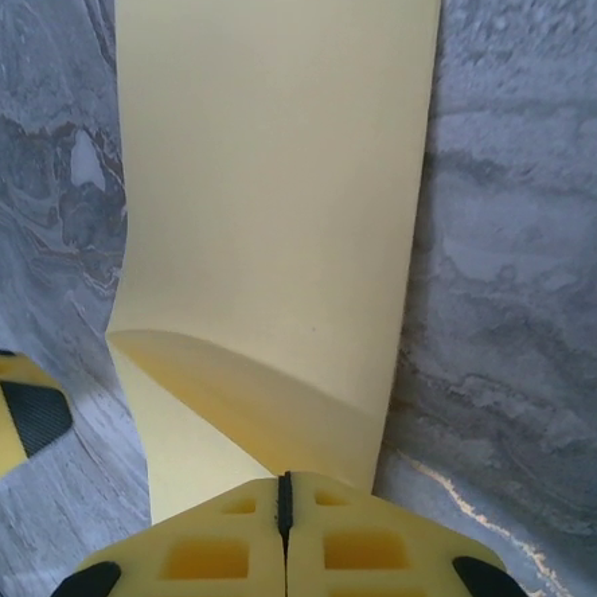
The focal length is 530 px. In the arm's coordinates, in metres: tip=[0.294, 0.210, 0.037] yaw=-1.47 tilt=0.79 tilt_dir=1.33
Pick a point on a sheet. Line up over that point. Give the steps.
Sheet: pixel (277, 222)
Spot straight below the gripper: (361, 454)
Gap right in the picture: about -0.021 m
Gap up in the picture: about 0.048 m
Picture right, in the arm's axes = (cos(yaw), sin(yaw)) = (cos(-1.47), sin(-1.47)) = (0.101, -0.995)
Picture up, in the arm's axes = (-sin(yaw), cos(yaw)) = (0.995, 0.101)
Move = gap right * picture right + gap up * picture up = -0.021 * (0.101, -0.995) + 0.048 * (0.995, 0.101) = (0.046, 0.026) m
Target = tip + move = (0.294, 0.210) + (0.046, 0.026) = (0.340, 0.236) m
Length of the move = sqrt(0.046^2 + 0.026^2) = 0.053 m
Lined up to begin with (within 0.02 m)? 0.053 >= 0.02, so no
